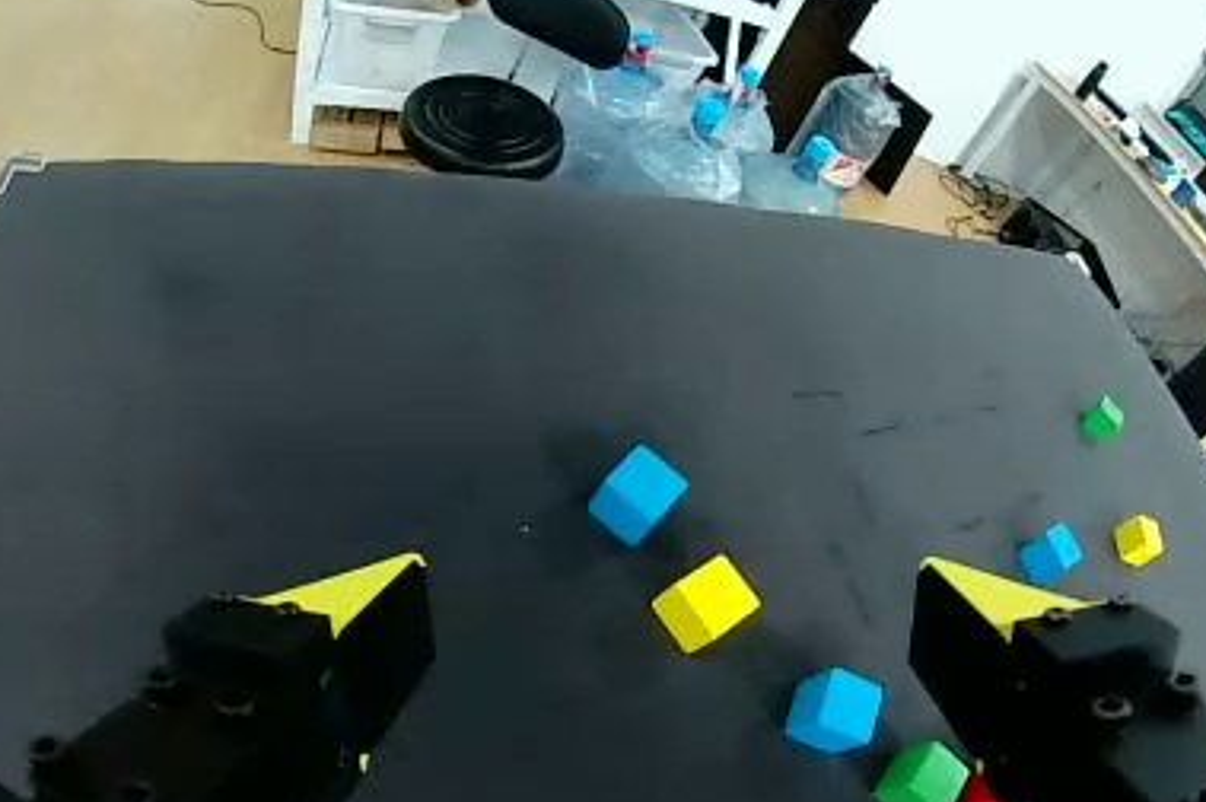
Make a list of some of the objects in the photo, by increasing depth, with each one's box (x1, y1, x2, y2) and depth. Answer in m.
blue cube: [786, 668, 881, 754]; 0.250 m
yellow cube: [652, 554, 761, 652]; 0.269 m
blue cube: [589, 446, 691, 544]; 0.292 m
blue cube: [1018, 522, 1085, 589]; 0.378 m
yellow cube: [1114, 516, 1165, 566]; 0.432 m
clear plastic water bottle: [601, 92, 741, 204]; 1.278 m
clear plastic water bottle: [557, 29, 671, 185]; 1.343 m
clear plastic water bottle: [741, 134, 843, 216]; 1.411 m
clear plastic water bottle: [703, 67, 776, 156]; 1.484 m
clear plastic water bottle: [789, 67, 901, 191]; 2.012 m

